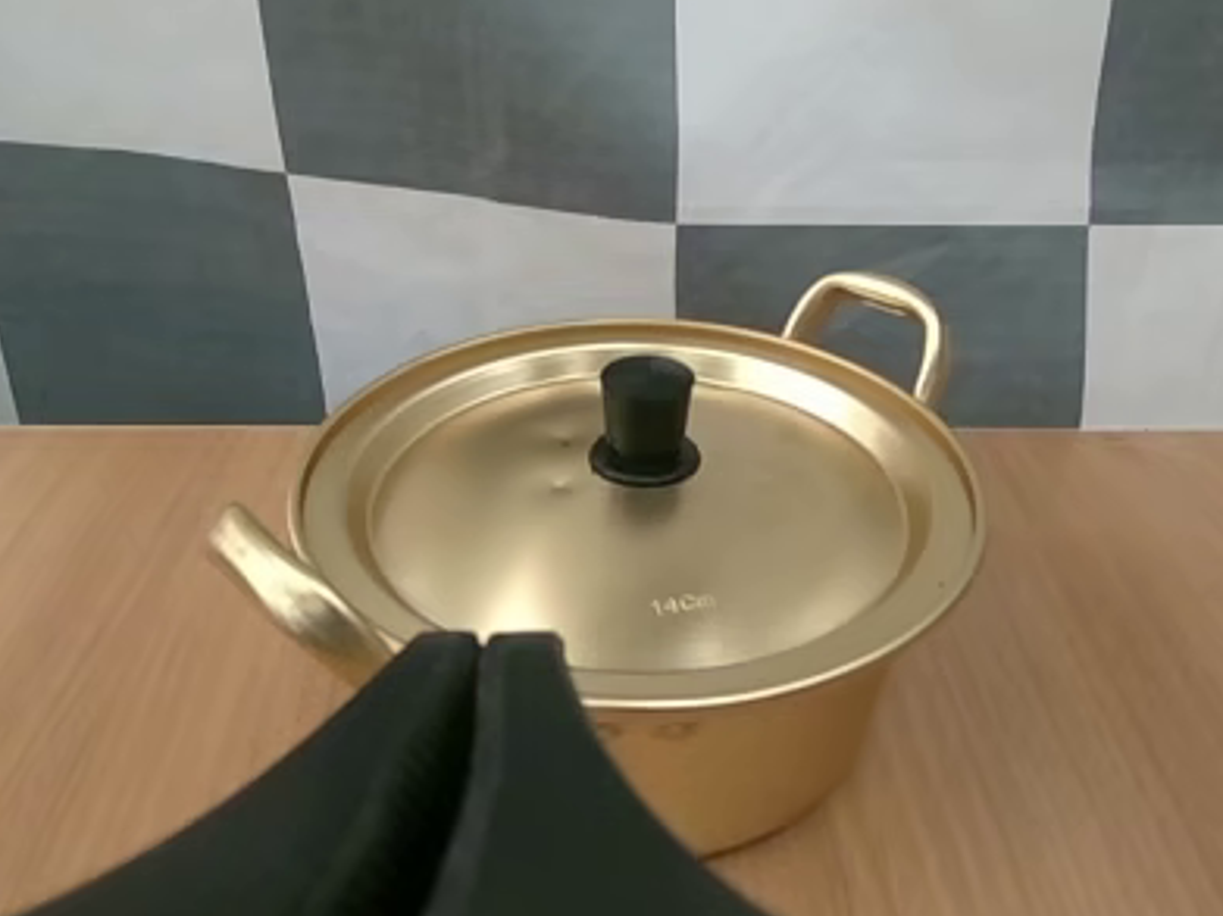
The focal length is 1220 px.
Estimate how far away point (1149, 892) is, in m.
0.279
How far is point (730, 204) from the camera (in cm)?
44.5
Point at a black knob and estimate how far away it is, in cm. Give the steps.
Pixel: (649, 389)
Edge pixels: (645, 357), (645, 486)
Size in pixels = 486 - 357 = 129 px
True size ≈ 3.1 cm
Depth = focal length · true size / size in pixels = 1220 · 3.1 / 129 = 29.3 cm
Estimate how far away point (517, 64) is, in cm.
43.9
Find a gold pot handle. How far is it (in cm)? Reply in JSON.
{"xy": [886, 295], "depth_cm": 36.1}
